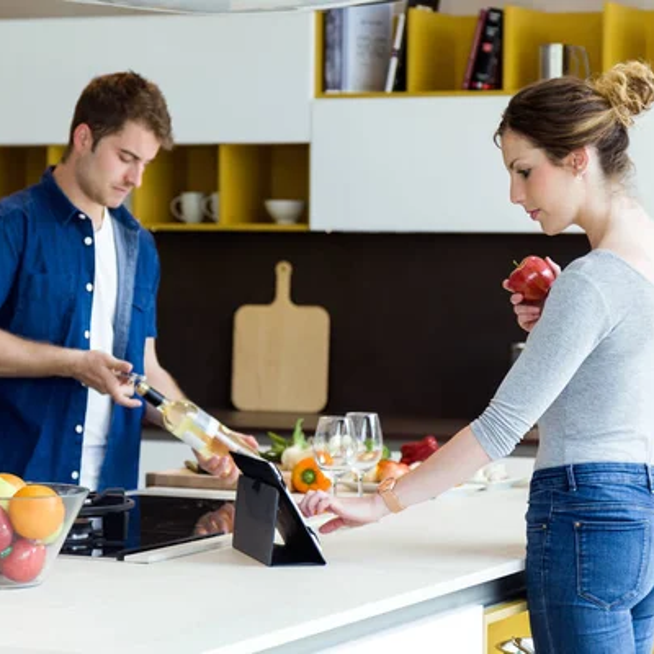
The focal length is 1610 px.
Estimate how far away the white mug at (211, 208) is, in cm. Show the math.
Edge pixels: (212, 192), (212, 222)
True size ≈ 10.1 cm
Size in pixels = 222 - 192 = 30 px
Distance = focal length * true size / size in pixels = 1610 * 10.1 / 30 = 542.0 cm
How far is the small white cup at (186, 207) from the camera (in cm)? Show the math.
Edge pixels: (170, 207), (206, 207)
True size ≈ 12.1 cm
Size in pixels = 206 - 170 = 36 px
Distance = focal length * true size / size in pixels = 1610 * 12.1 / 36 = 541.1 cm
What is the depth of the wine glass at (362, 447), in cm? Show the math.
Edge pixels: (351, 411), (362, 492)
True size ≈ 14.9 cm
Size in pixels = sqrt((362 - 351)^2 + (492 - 411)^2) = 82 px
Distance = focal length * true size / size in pixels = 1610 * 14.9 / 82 = 292.5 cm
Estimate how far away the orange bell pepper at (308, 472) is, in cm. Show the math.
Edge pixels: (290, 482), (331, 482)
True size ≈ 8.2 cm
Size in pixels = 331 - 290 = 41 px
Distance = focal length * true size / size in pixels = 1610 * 8.2 / 41 = 322.0 cm
